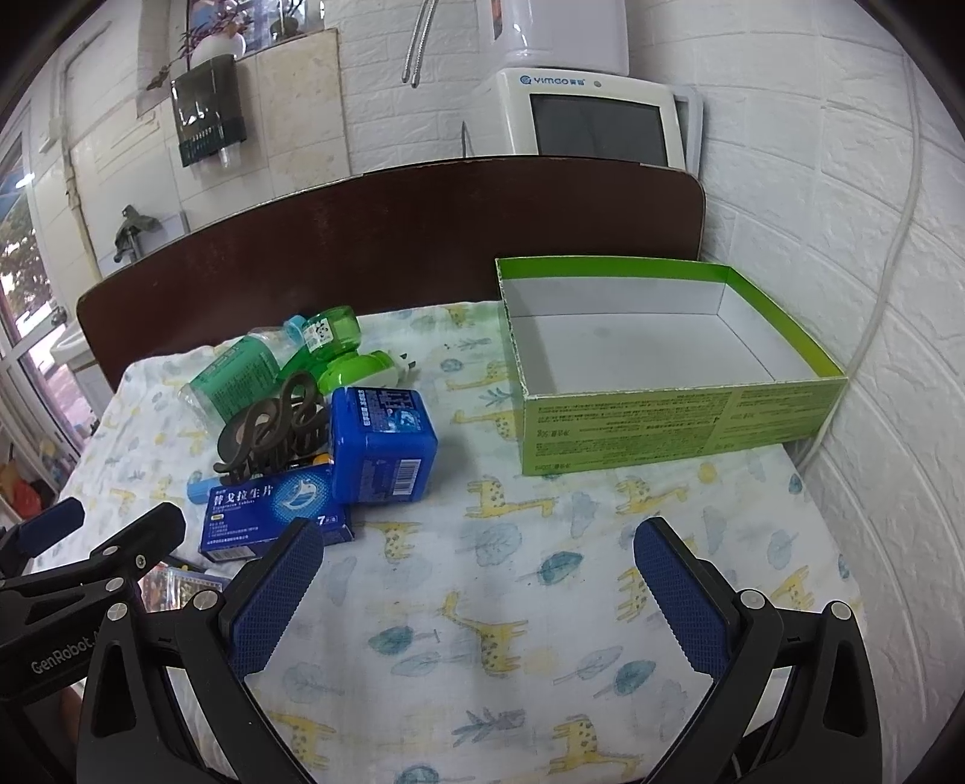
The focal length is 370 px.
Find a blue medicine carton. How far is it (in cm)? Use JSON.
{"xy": [383, 436], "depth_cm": 18.9}
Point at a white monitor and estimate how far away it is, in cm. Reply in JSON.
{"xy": [524, 110], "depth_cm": 28.8}
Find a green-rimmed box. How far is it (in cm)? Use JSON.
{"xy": [641, 360], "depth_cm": 31.7}
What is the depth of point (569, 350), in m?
0.333
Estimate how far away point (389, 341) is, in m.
0.366
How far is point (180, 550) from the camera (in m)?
0.195
